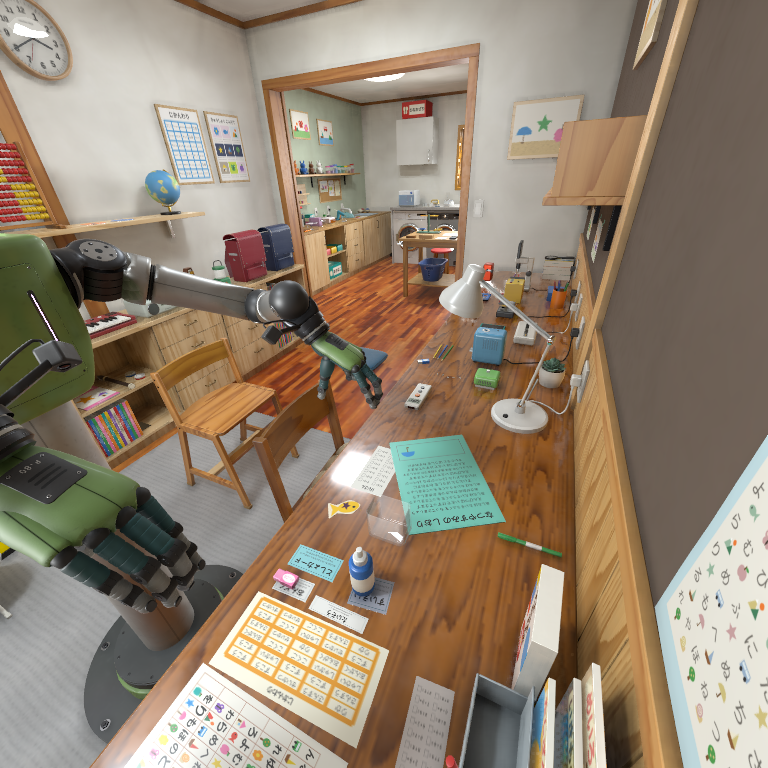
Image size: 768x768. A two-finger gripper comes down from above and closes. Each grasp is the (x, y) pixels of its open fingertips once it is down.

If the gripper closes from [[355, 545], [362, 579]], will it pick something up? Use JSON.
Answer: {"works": true}

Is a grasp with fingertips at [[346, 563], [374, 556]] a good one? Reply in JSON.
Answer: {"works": true}

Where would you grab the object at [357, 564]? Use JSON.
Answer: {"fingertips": [[346, 565], [375, 559]]}

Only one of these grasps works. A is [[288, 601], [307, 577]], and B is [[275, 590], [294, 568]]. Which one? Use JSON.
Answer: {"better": "B", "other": "slips"}

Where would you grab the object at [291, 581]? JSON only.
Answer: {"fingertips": [[279, 590], [293, 570]]}

